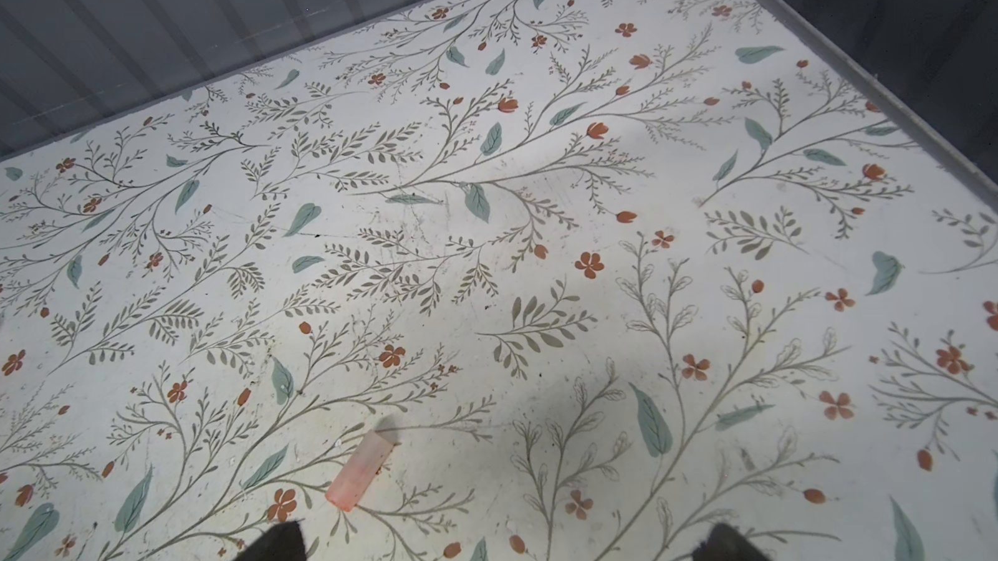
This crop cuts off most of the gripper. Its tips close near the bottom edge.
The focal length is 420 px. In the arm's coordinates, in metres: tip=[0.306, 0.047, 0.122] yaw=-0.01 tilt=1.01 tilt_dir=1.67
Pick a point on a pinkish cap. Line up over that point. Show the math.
Pinkish cap: pixel (358, 470)
Spot straight below the gripper: (539, 558)
Offset right in the picture ≈ -0.086 m
Offset up in the picture ≈ 0.035 m
Picture right, in the arm's axes = (cos(yaw), sin(yaw)) = (cos(-0.01), sin(-0.01)) = (1.000, -0.010)
Picture up, in the arm's axes = (-sin(yaw), cos(yaw)) = (0.010, 1.000)
Move = offset right × picture right + offset up × picture up = -0.086 × (1.000, -0.010) + 0.035 × (0.010, 1.000) = (-0.086, 0.036) m
New position = tip + move = (0.306, 0.047) + (-0.086, 0.036) = (0.220, 0.083) m
Distance to move = √((-0.086)² + 0.036²) = 0.093 m
Lined up before the move (within 0.02 m)? 0.093 ≥ 0.02, so no
